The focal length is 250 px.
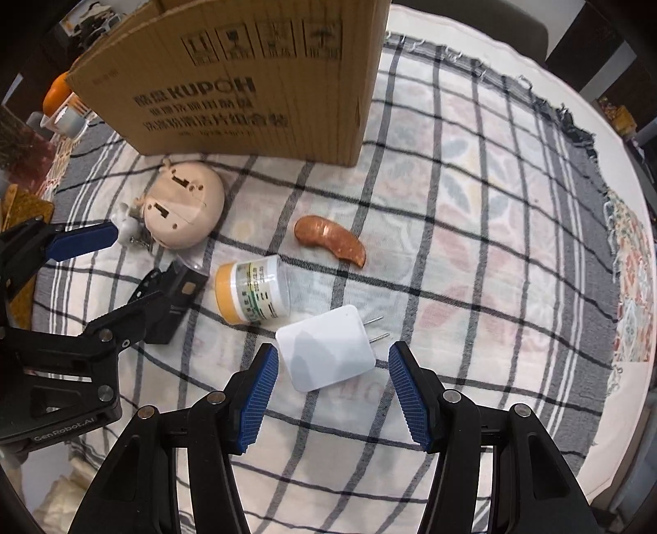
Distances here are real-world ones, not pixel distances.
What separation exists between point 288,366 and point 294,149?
156 mm

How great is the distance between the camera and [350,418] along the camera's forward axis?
166 mm

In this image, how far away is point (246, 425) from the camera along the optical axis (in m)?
0.067

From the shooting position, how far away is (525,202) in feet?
0.618

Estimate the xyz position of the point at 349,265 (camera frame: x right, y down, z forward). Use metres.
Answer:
(0.012, -0.012, 0.180)

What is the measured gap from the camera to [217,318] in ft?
0.575

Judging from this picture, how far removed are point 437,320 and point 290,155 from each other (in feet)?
0.563

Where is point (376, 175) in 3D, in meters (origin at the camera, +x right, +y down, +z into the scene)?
(0.035, -0.087, 0.189)

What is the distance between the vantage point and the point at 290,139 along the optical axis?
0.159 metres

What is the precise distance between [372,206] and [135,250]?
0.216 m

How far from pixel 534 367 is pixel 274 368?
8.81 inches

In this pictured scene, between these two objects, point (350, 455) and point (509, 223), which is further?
point (509, 223)

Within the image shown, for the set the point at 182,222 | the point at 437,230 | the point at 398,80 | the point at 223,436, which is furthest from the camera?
the point at 398,80

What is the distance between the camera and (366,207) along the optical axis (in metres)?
0.186

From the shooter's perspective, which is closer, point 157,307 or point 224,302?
point 157,307

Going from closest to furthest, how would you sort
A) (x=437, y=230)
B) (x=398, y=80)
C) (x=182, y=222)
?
(x=182, y=222), (x=437, y=230), (x=398, y=80)

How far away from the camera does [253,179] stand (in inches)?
7.45

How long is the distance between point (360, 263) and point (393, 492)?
0.637 feet

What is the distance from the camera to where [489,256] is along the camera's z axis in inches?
7.13

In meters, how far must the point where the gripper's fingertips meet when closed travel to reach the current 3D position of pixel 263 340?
0.067

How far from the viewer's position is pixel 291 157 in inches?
7.31

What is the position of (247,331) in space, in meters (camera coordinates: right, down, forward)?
(-0.061, 0.035, 0.174)

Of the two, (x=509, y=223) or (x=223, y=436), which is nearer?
(x=223, y=436)

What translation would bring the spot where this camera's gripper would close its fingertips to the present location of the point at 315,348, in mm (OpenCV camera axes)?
(-11, 4, 22)

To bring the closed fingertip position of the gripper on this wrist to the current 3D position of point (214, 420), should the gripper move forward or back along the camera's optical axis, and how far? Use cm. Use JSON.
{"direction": "back", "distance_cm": 6.8}

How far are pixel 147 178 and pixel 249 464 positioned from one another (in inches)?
11.20

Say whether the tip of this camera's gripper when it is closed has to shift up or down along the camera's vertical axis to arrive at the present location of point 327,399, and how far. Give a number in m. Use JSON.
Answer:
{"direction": "down", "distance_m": 0.047}
